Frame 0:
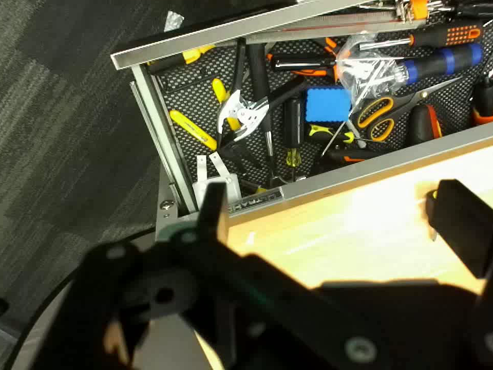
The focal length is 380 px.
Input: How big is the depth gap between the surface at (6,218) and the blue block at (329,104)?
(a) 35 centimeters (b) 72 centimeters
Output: b
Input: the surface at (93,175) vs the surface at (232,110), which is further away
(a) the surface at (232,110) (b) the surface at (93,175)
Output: b
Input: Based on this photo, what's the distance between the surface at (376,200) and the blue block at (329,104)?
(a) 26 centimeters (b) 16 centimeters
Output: b
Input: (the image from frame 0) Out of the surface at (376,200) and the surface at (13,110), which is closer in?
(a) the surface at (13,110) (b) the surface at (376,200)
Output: b
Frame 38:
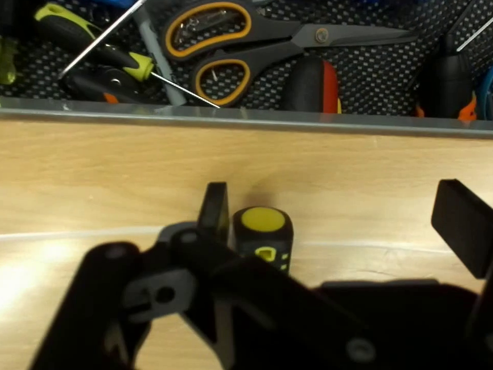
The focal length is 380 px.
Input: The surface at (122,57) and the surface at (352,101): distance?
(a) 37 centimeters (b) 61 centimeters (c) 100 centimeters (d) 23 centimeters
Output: d
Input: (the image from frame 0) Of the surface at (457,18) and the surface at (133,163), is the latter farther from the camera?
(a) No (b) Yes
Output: b
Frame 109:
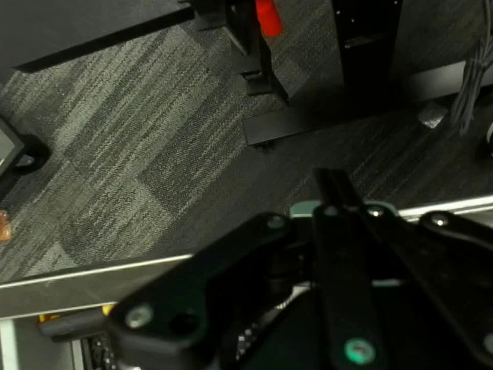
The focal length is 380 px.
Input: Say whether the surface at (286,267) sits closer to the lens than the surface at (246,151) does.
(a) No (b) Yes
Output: b
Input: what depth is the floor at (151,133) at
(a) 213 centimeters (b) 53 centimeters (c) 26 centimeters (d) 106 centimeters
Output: d
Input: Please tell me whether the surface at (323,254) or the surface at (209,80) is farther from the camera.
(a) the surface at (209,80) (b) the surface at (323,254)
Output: a
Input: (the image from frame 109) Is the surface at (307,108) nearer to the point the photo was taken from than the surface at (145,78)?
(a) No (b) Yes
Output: b
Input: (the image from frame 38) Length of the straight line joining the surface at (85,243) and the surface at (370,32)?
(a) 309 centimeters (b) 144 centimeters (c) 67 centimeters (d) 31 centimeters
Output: d
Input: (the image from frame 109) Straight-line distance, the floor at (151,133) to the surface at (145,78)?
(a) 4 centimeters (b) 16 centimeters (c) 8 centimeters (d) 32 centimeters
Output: b
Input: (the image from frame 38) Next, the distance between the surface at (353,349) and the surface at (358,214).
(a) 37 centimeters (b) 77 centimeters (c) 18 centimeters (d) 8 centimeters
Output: c
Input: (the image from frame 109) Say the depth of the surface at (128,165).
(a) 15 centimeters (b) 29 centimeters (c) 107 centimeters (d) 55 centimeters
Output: c
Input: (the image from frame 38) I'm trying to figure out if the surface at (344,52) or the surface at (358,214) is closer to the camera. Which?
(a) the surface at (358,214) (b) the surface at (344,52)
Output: a
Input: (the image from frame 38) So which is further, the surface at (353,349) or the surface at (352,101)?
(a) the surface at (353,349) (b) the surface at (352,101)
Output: b
